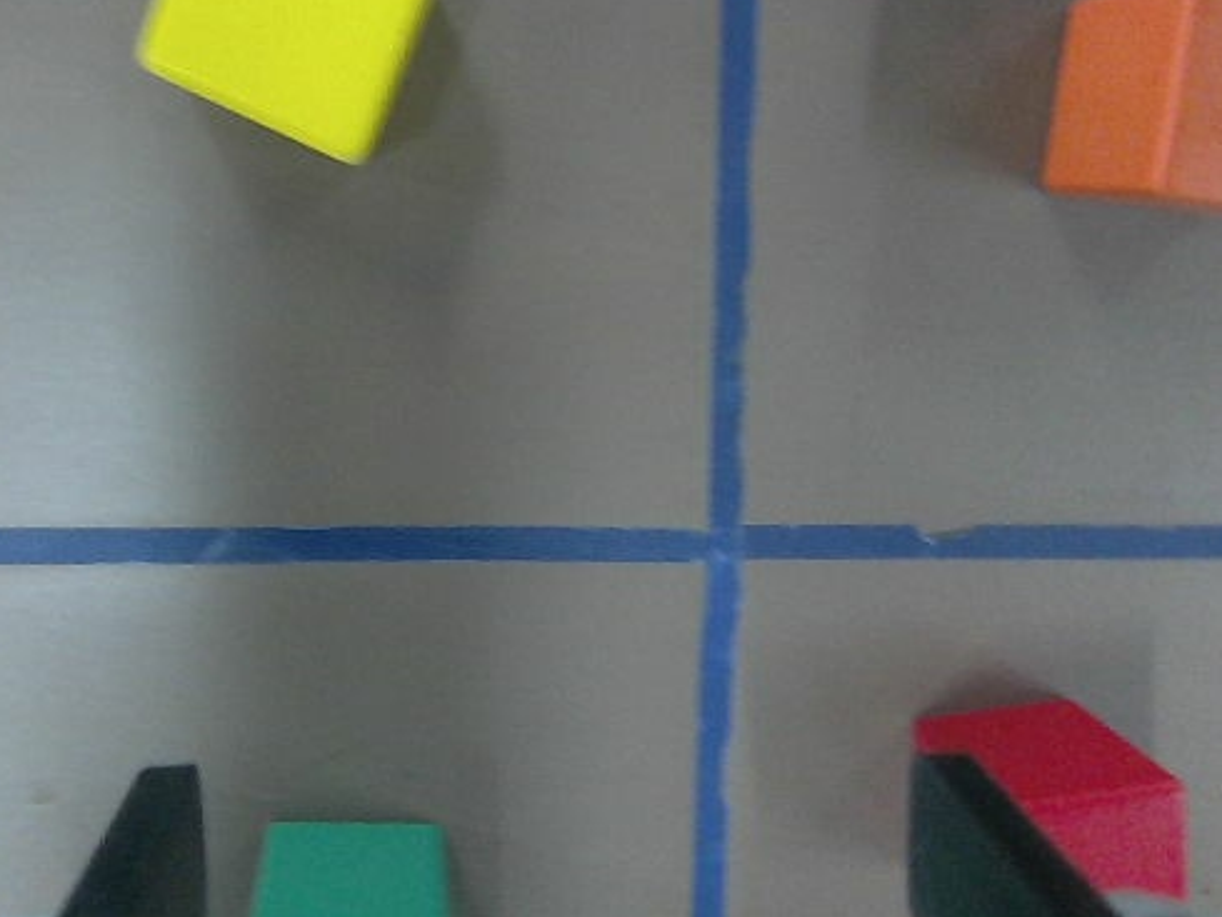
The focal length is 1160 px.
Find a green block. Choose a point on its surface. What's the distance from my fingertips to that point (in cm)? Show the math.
Where the fingertips would meet: pixel (546, 783), depth ≈ 16.0 cm
Green block: pixel (346, 890), depth ≈ 32.8 cm
Ahead = object depth − fingertip depth = 32.8 − 16.0 = 16.8 cm
Right of the fingertips ≈ -4.4 cm
Down from the fingertips ≈ 9.2 cm
Total distance = √(ahead² + right² + down²) = √(16.8² + (-4.4)² + 9.2²) = 19.7 cm
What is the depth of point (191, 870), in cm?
14.1
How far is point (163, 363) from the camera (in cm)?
33.7
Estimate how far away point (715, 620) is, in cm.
35.6
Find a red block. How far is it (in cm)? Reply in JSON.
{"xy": [1095, 795], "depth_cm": 32.2}
